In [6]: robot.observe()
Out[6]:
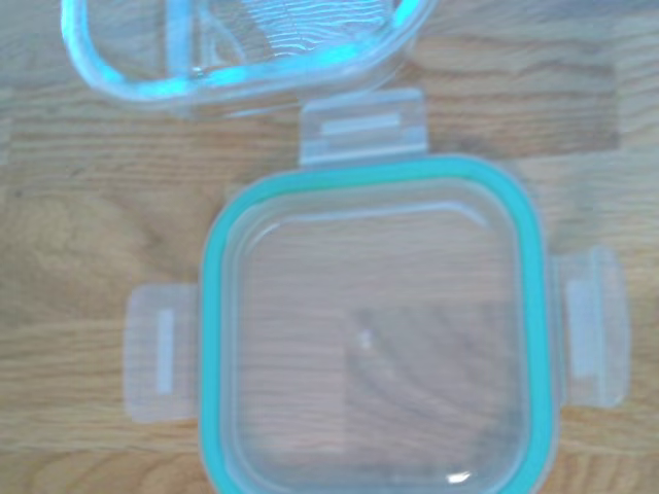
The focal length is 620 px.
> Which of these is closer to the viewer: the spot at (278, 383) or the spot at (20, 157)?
The spot at (278, 383) is nearer.
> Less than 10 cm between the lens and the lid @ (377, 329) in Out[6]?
No.
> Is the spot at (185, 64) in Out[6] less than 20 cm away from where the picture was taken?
No.
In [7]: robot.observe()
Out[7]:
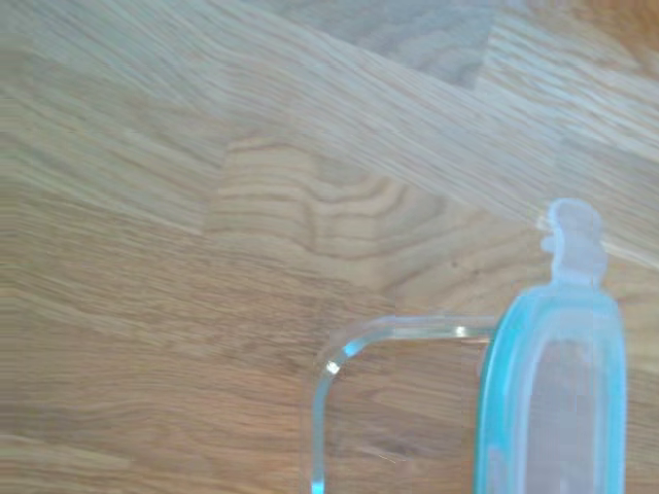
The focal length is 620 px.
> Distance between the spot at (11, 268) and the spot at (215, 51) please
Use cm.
I'd say 12.2 cm.
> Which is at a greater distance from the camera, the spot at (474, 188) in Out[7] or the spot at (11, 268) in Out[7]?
Farther: the spot at (474, 188) in Out[7]
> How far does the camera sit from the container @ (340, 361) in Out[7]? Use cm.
Maybe 28.4 cm.
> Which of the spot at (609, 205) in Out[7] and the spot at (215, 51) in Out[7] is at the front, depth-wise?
The spot at (215, 51) in Out[7] sits closer.
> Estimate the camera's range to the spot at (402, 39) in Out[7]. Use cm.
The camera is 28.1 cm from the spot at (402, 39) in Out[7].
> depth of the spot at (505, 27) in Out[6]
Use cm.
23.5 cm, roughly.
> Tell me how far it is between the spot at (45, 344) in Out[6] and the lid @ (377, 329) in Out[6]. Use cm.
That's roughly 13.8 cm.
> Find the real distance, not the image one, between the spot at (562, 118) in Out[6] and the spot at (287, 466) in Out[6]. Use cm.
I'd say 16.2 cm.
